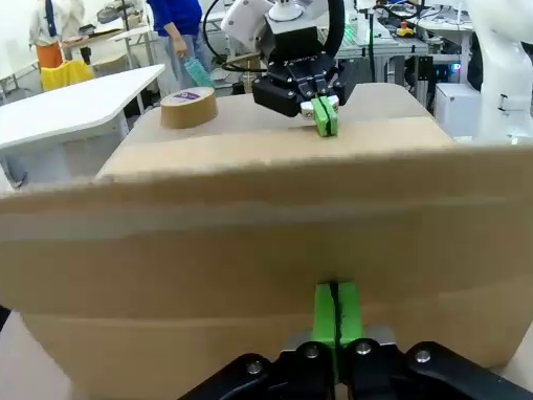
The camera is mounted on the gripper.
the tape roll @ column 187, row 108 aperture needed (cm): 11.1
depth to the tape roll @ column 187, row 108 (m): 0.693
